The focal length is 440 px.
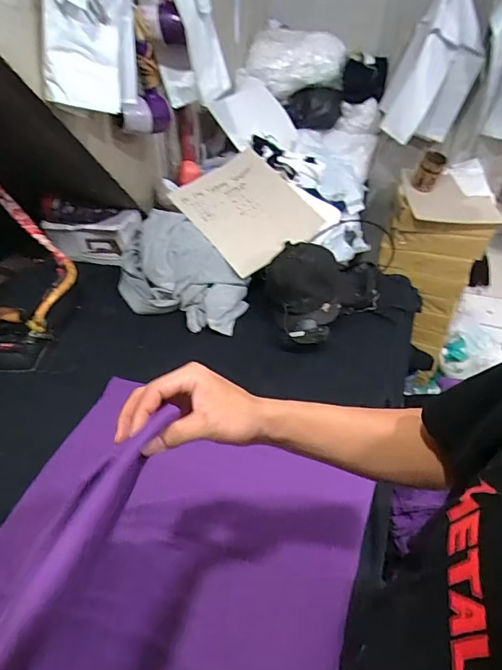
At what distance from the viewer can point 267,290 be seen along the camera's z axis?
3.346 ft

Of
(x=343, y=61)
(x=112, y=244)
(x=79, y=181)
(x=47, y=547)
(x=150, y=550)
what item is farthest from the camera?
(x=343, y=61)

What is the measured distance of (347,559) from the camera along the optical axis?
0.642m

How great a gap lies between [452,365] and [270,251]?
1171mm

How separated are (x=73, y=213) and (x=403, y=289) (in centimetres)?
86.7

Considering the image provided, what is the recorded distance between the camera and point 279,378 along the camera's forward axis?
1.021 metres

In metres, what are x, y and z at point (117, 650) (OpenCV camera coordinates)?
(-0.165, 0.389, 0.541)

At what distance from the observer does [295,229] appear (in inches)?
44.02

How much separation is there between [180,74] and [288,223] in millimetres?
422

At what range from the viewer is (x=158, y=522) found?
0.671 meters

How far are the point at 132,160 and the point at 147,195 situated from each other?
13.6 cm

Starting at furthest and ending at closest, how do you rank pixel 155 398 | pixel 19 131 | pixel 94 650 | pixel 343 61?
pixel 343 61 → pixel 19 131 → pixel 94 650 → pixel 155 398

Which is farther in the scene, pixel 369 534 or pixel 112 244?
pixel 112 244

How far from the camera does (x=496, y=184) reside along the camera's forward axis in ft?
5.107

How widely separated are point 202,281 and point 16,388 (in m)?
0.456

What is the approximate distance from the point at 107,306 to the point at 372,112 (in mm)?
1125

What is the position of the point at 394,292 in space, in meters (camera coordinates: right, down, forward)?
(0.349, -0.103, 1.067)

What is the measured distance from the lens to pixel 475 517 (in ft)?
0.876

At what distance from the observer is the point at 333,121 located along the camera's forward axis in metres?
1.513

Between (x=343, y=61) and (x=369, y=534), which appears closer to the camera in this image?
(x=369, y=534)

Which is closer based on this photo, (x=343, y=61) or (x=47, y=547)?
(x=47, y=547)

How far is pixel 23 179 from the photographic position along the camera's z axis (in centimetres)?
102.4

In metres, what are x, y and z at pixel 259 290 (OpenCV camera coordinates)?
(0.020, -0.109, 1.076)
